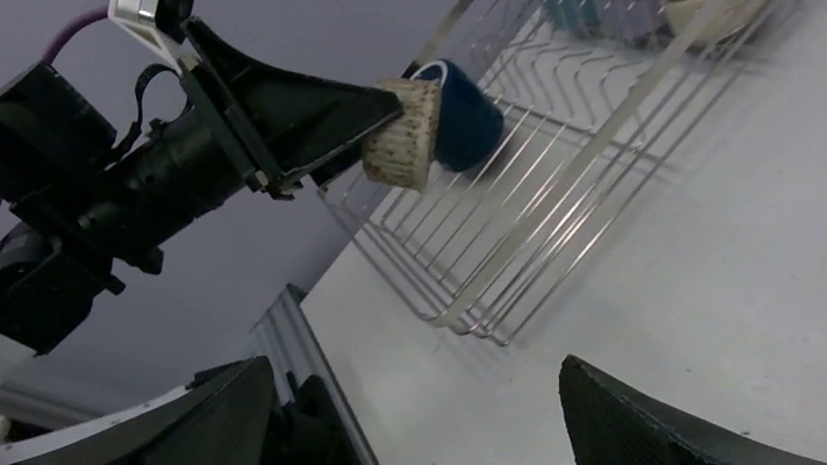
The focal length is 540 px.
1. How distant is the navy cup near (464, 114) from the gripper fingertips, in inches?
It measures 17 inches.
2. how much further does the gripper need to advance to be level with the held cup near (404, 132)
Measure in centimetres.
19 centimetres forward.
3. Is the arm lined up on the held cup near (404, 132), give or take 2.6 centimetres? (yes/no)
no
